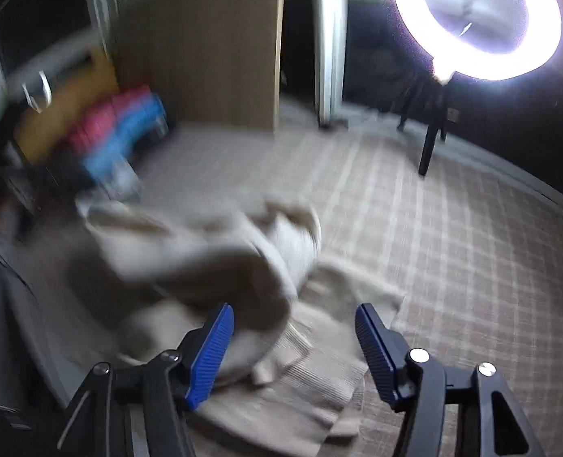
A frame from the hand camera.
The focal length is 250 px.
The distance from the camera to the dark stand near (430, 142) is 40.3 cm.
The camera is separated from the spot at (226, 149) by 52.5 cm.
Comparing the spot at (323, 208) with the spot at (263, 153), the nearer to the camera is the spot at (323, 208).
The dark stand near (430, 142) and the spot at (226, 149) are 42.5 cm apart.
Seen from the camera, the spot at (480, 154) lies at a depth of 43.4 cm.
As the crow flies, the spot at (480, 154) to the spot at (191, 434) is 74.6 cm.
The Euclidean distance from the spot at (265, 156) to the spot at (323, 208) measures 18.2 cm.
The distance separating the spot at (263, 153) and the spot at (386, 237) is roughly 29.6 cm.
